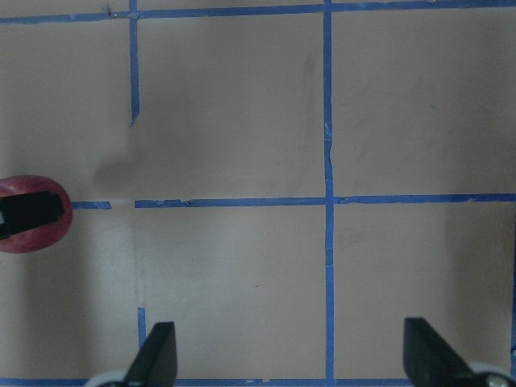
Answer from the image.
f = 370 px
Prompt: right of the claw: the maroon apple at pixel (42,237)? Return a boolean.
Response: false

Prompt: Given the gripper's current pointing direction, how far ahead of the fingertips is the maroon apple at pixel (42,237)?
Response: Still 24.0cm.

